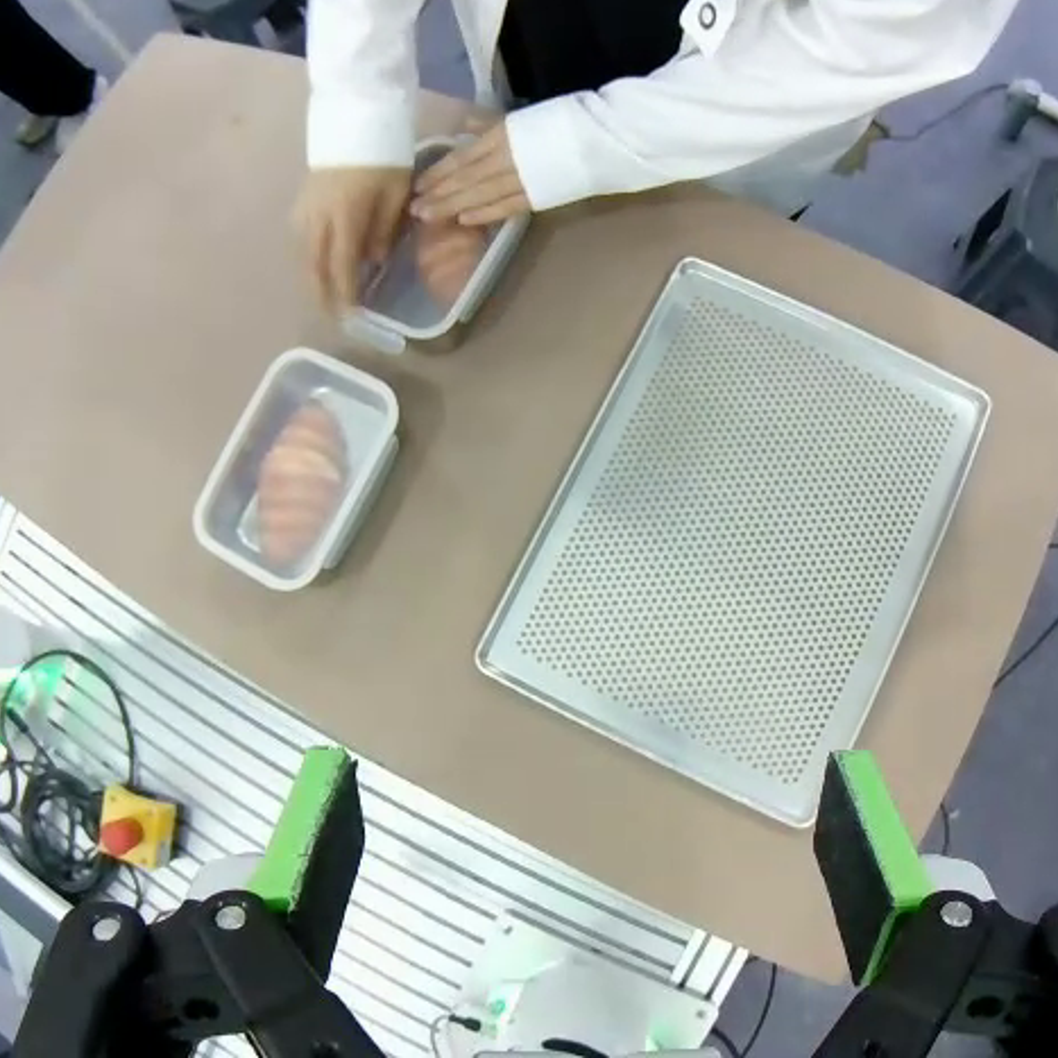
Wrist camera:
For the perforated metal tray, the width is thirty-one centimetres.
